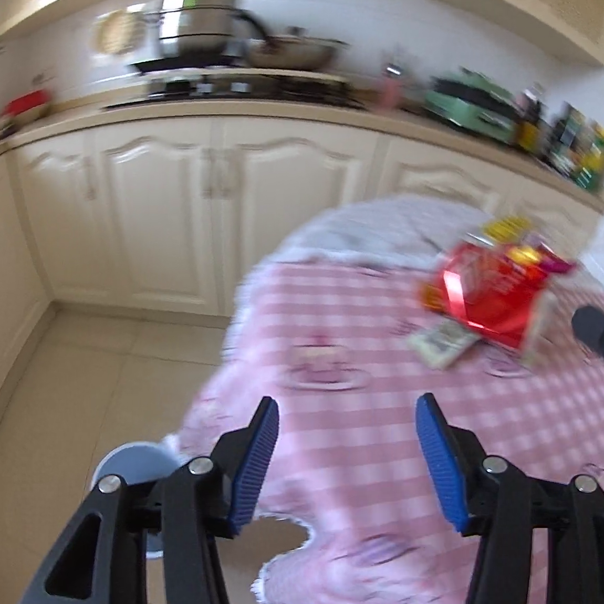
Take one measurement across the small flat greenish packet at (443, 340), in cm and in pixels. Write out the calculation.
Real size ≈ 3.4 cm
Opposite edges: (431, 327), (458, 358)
Size in the image = √((458 - 431)² + (358 - 327)²) = 41 px
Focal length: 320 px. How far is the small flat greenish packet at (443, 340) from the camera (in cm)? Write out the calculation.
Distance from the camera = focal length · real size / size in the image = 320 · 3.4 / 41 = 26.5 cm
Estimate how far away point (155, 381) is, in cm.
92.8
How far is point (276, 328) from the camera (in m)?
0.24
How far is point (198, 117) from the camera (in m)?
0.61
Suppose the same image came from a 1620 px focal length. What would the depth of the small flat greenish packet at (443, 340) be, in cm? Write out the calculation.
Distance from the camera = focal length · real size / size in the image = 1620 · 3.4 / 41 = 134.3 cm
